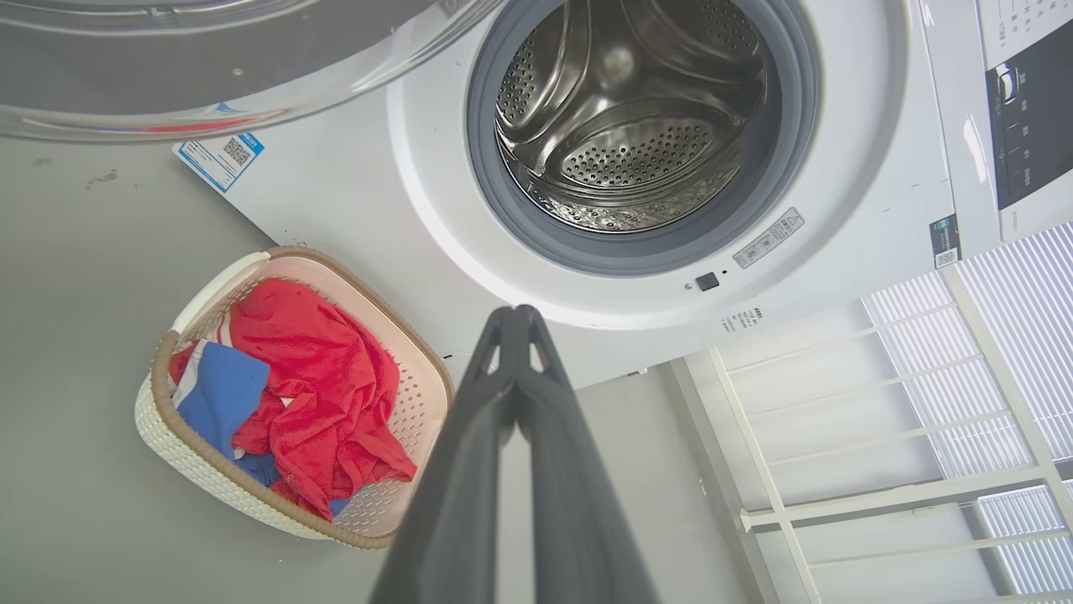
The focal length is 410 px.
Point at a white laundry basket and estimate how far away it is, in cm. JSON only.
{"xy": [177, 443], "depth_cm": 32.9}
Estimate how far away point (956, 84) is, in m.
0.327
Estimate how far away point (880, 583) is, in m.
1.529
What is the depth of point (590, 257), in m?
0.518
